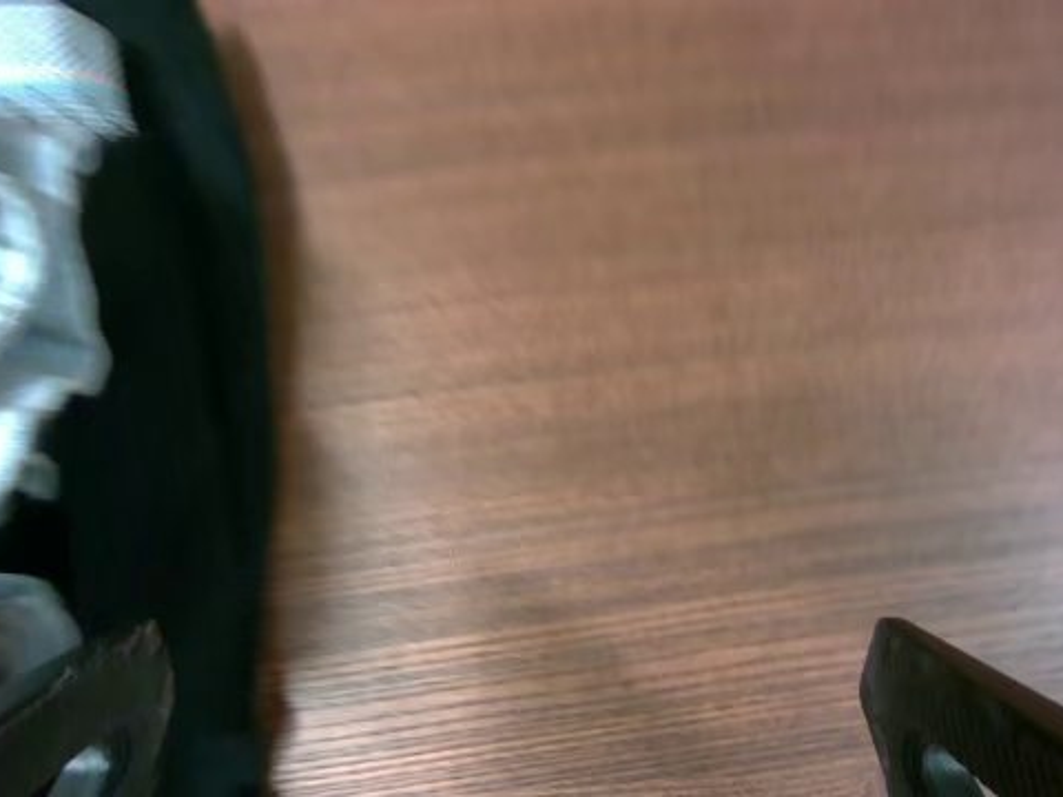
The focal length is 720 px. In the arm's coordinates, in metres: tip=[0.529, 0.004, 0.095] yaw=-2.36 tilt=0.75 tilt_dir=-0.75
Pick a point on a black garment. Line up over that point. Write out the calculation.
Black garment: at (149, 539)
Spot straight below the gripper: (528, 634)
Error right in the picture: about -0.086 m
Error up in the picture: about 0.021 m
Picture right, in the arm's axes = (cos(yaw), sin(yaw)) = (cos(-2.36), sin(-2.36)) = (-0.710, -0.704)
Picture up, in the arm's axes = (-sin(yaw), cos(yaw)) = (0.704, -0.710)
Move = error right * picture right + error up * picture up = -0.086 * (-0.710, -0.704) + 0.021 * (0.704, -0.710) = (0.076, 0.046) m
Target = tip + move = (0.529, 0.004) + (0.076, 0.046) = (0.605, 0.050) m
Length of the move = sqrt(0.076^2 + 0.046^2) = 0.089 m
Lined up before moving (within 0.02 m)? 0.089 >= 0.02, so no
